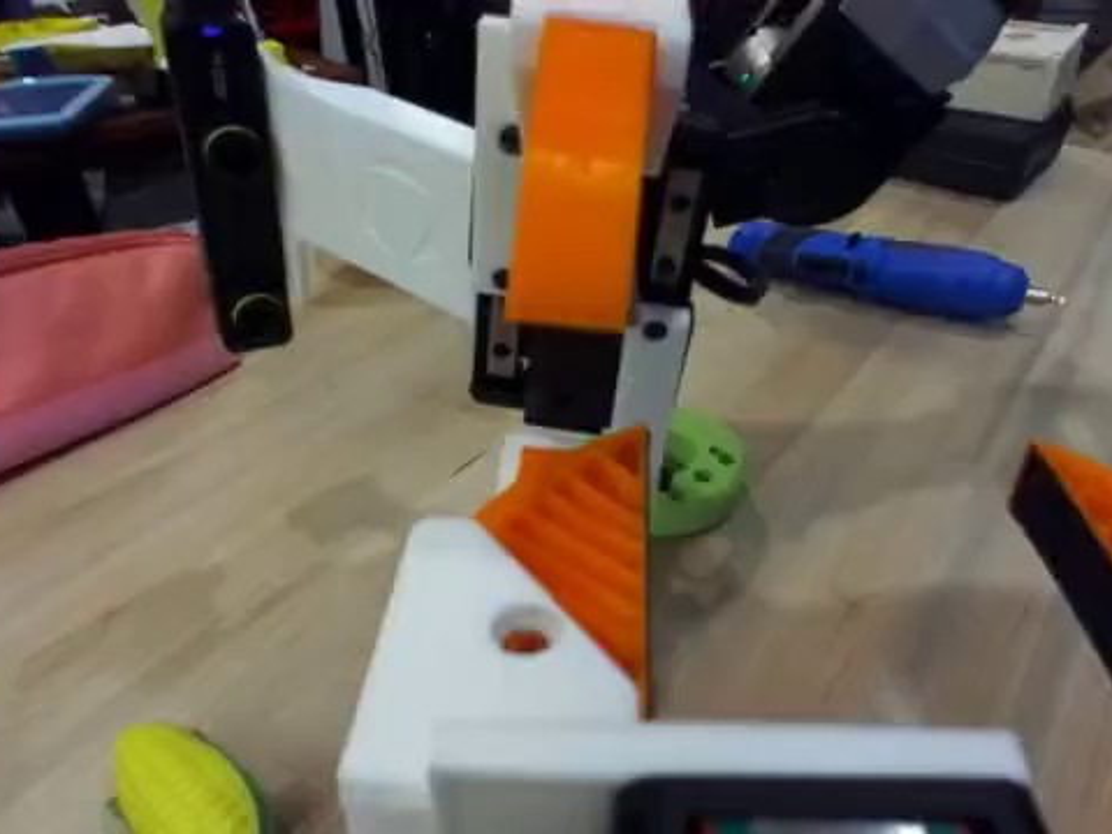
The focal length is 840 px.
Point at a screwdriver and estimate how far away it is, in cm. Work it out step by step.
Position in the image: (950, 281)
Endpoints: (728, 245), (1064, 301)
Size in the image = √((1064 − 728)² + (301 − 245)²) = 341 px
Physical size ≈ 23.3 cm
Depth = focal length × physical size / size in the image = 840 × 23.3 / 341 = 57.4 cm
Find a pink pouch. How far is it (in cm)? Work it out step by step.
Position in the image: (56, 334)
Endpoints: (4, 250), (67, 444)
Size in the image = √((67 − 4)² + (444 − 250)²) = 204 px
Physical size ≈ 11.2 cm
Depth = focal length × physical size / size in the image = 840 × 11.2 / 204 = 46.1 cm
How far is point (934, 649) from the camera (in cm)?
35.6
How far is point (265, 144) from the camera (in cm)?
28.5
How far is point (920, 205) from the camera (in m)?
0.742
